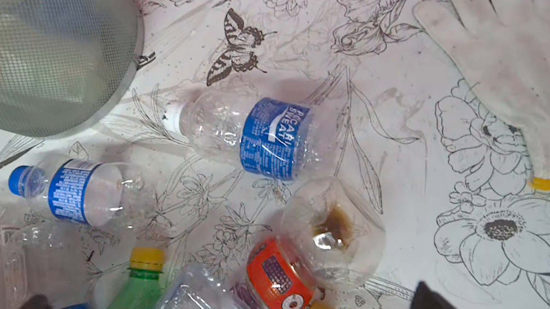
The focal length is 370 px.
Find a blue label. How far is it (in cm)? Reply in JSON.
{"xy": [275, 118], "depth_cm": 30.8}
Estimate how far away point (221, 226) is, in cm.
35.4
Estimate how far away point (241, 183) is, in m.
0.362
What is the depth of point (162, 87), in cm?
42.1
